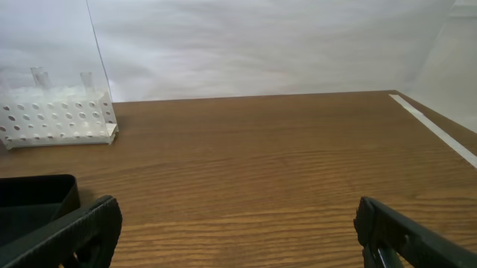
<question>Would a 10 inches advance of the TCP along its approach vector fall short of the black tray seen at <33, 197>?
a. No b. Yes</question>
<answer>a</answer>
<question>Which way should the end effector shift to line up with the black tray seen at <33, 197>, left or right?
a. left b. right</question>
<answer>a</answer>
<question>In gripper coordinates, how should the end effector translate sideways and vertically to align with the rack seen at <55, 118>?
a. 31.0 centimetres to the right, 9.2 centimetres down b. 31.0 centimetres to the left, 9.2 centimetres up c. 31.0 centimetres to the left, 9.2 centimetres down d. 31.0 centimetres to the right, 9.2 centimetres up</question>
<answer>c</answer>
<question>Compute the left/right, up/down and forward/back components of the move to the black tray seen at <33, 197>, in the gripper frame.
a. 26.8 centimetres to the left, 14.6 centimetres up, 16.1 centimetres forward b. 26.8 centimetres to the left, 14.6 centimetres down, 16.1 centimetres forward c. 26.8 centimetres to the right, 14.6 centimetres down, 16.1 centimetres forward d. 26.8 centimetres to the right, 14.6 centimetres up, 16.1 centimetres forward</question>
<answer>b</answer>
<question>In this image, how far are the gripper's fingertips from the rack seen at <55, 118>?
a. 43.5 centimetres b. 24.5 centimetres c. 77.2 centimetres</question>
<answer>a</answer>
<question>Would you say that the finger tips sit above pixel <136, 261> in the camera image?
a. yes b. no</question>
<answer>a</answer>
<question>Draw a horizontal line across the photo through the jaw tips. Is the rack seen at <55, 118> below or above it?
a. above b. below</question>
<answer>a</answer>
